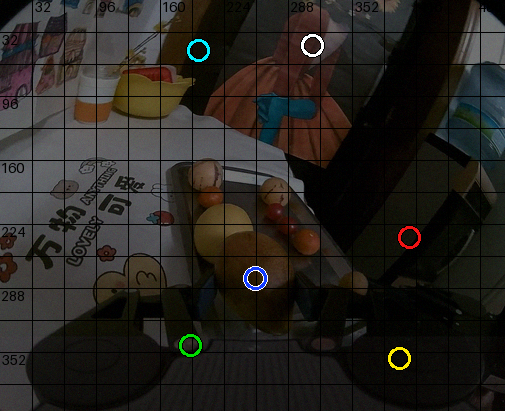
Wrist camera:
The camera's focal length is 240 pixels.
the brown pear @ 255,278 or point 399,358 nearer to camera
point 399,358
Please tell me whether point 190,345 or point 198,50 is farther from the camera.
point 198,50
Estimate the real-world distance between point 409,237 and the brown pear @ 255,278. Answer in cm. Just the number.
74.8
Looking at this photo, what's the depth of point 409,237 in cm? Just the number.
66.4
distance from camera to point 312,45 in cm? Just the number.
68.4
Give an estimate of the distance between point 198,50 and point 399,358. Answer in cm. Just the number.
86.4
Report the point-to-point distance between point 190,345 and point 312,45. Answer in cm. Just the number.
96.3
